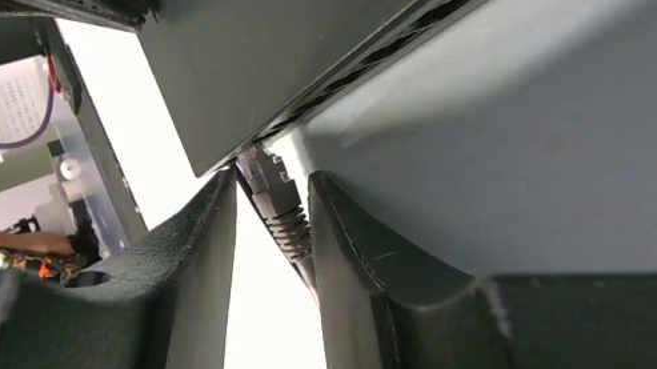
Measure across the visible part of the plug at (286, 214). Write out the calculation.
Real span ≈ 1.2 cm
Endpoints: (266, 227), (302, 206)
Span in pixels = √((302 − 266)² + (227 − 206)²) = 42 px
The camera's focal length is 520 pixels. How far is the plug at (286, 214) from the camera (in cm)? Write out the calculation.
Distance from the camera = focal length × real span ÷ span in pixels = 520 × 1.2 ÷ 42 = 14.9 cm
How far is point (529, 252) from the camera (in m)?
0.093
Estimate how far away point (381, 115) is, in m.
0.117
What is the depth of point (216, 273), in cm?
9.7
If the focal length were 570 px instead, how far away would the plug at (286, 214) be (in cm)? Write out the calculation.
Distance from the camera = focal length × real span ÷ span in pixels = 570 × 1.2 ÷ 42 = 16.3 cm
